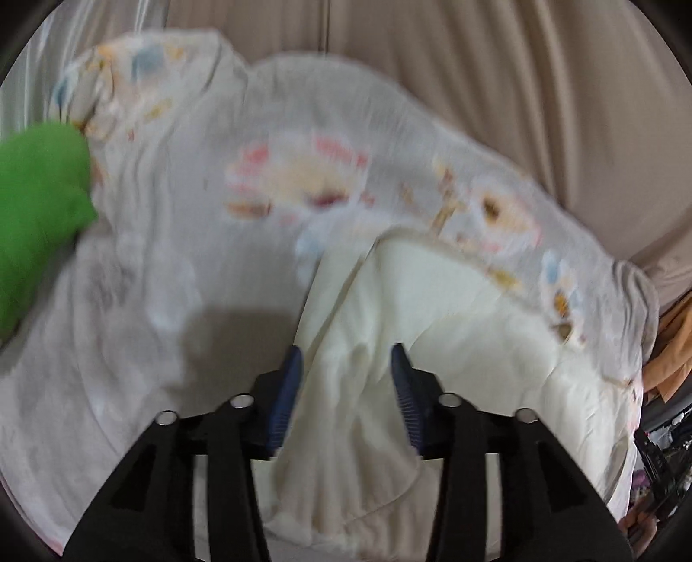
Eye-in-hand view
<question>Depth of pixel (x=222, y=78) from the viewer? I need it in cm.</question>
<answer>Around 34.7 centimetres</answer>
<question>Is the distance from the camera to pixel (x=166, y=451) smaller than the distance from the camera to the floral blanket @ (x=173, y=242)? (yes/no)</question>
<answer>Yes</answer>
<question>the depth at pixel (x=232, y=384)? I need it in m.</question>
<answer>Around 0.179 metres</answer>
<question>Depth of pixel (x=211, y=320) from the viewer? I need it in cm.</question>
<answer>Around 19.8 centimetres</answer>
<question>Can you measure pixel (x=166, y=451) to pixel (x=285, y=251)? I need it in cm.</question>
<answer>Around 21.9 centimetres</answer>
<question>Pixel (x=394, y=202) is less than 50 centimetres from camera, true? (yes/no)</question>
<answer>Yes</answer>
